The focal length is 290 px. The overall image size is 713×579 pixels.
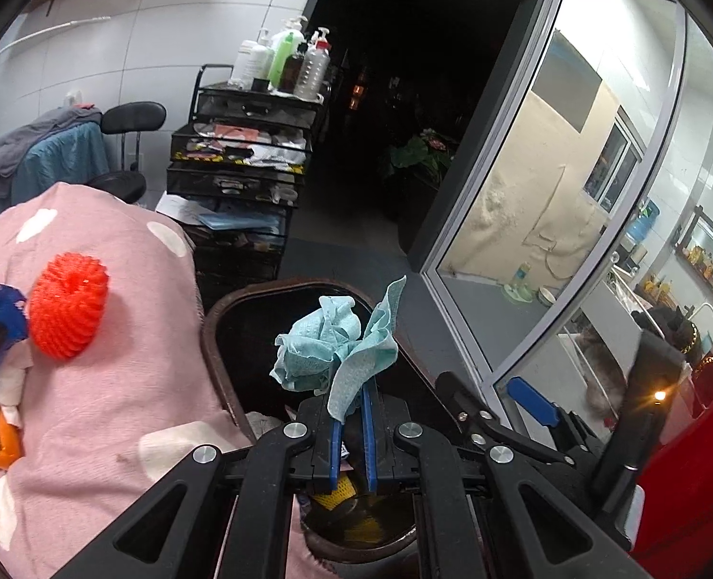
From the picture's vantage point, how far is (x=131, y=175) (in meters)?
0.830

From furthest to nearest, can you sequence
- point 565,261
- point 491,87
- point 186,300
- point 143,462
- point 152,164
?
point 565,261
point 491,87
point 152,164
point 186,300
point 143,462

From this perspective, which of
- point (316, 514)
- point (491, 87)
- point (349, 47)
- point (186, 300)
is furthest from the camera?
point (349, 47)

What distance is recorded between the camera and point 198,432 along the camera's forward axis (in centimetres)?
13.5

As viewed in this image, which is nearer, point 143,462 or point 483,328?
point 143,462

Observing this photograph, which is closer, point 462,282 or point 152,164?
point 152,164

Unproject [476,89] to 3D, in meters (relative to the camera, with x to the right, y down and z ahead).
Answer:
(1.043, -1.748, 1.961)

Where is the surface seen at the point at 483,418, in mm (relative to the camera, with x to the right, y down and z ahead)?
(65, 65, 129)

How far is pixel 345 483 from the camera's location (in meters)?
0.441

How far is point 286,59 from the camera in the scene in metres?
0.612

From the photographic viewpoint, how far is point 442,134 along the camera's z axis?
89.61 inches

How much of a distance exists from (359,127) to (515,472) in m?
3.479

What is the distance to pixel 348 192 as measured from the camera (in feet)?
8.409

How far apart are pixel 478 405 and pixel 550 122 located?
1.746 metres

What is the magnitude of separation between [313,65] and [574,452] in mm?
874

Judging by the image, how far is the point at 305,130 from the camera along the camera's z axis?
684 mm

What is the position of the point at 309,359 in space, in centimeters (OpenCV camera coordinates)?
(-1.8, 2.7, 11.1)

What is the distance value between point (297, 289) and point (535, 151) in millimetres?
1615

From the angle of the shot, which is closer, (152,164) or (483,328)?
(152,164)

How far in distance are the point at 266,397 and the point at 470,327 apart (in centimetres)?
122.1

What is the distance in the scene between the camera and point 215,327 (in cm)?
26.1

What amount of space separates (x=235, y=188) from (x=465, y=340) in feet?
4.034

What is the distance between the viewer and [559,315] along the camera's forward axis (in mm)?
873
